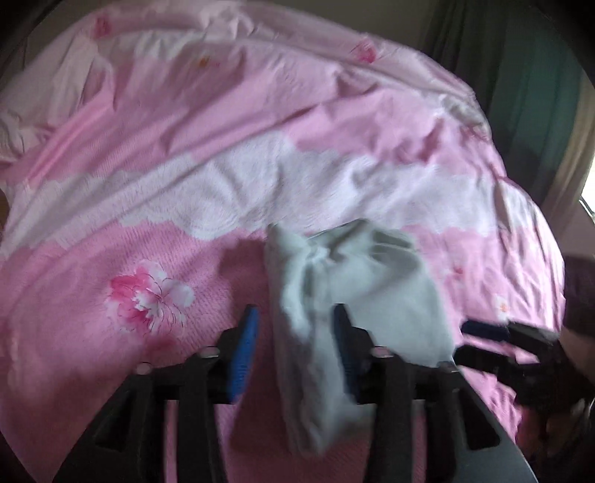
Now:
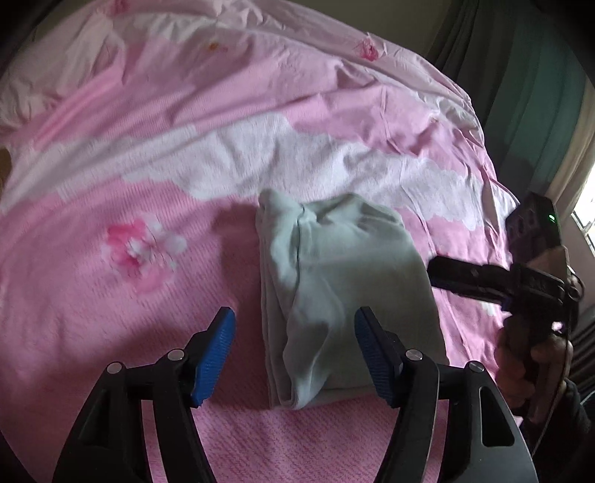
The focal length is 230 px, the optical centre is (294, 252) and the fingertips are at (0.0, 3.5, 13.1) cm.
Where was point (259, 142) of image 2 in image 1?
[261, 168]
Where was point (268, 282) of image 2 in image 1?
[281, 335]
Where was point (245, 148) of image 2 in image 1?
[246, 176]
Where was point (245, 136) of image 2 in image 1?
[245, 163]
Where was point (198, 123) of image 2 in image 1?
[194, 150]
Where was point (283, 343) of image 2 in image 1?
[299, 397]
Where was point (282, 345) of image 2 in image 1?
[298, 399]
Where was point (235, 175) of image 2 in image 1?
[238, 207]
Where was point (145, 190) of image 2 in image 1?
[145, 233]
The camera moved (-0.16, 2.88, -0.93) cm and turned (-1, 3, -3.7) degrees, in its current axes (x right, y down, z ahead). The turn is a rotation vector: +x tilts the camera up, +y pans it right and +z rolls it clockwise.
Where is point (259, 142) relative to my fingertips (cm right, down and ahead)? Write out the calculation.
Match in image 1: (261, 168)
Lens distortion: too large to triangulate
Depth ≈ 24.3 cm
Right of the camera ≈ -4.0 cm
Down from the camera ≈ -12.8 cm
Offset = (right, down, depth) − fingertips = (-4.0, -12.8, 24.3) − (0.0, 3.5, 13.1) = (-4.0, -16.3, 11.2) cm
Between the fingers? no
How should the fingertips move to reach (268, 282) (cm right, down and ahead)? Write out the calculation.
Match in image 1: (281, 335)
Lens distortion: too large to triangulate
Depth ≈ 14.4 cm
Right of the camera = (x − centre x) × depth / focal length = (268 − 294) × 14.4 / 230 = -1.6 cm
Down from the camera = (y − centre y) × depth / focal length = (282 − 252) × 14.4 / 230 = 1.9 cm
Offset = (right, down, depth) − fingertips = (-1.6, 1.9, 14.4) − (0.0, 3.5, 13.1) = (-1.6, -1.6, 1.3) cm
Between the fingers? no
